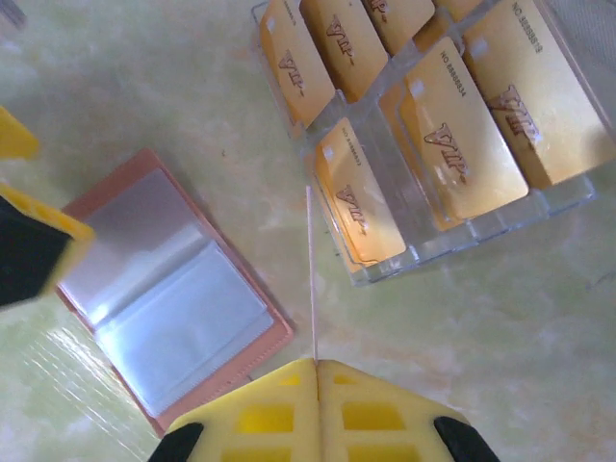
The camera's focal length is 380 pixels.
<question>Estimate the distance between the camera and the card holder at column 164, row 289. Answer in cm. Round it. Digits only.</question>
<answer>24</answer>
<question>Estimate depth: the spot at pixel column 12, row 282. Answer in cm. Round it. Digits only.</question>
<answer>16</answer>
<question>does the spot at pixel column 432, row 232 sit closer to the lens than the spot at pixel column 126, row 60 does
(yes/no)</question>
<answer>yes</answer>
<question>Which sits further from the lens, the spot at pixel column 420, row 111 or the spot at pixel column 328, row 378?</question>
<answer>spot at pixel column 420, row 111</answer>
<question>Is the gap between the camera and the spot at pixel column 334, row 43 smaller than 46 centimetres? (yes/no)</question>
<answer>yes</answer>
<question>What is the depth value of the spot at pixel column 441, row 18, in cm? Round it. Digits only.</question>
<answer>19</answer>
<question>What distance separates the spot at pixel column 432, row 232 from the card holder at column 164, row 289, in cm? Round it. Digits only.</question>
<answer>17</answer>
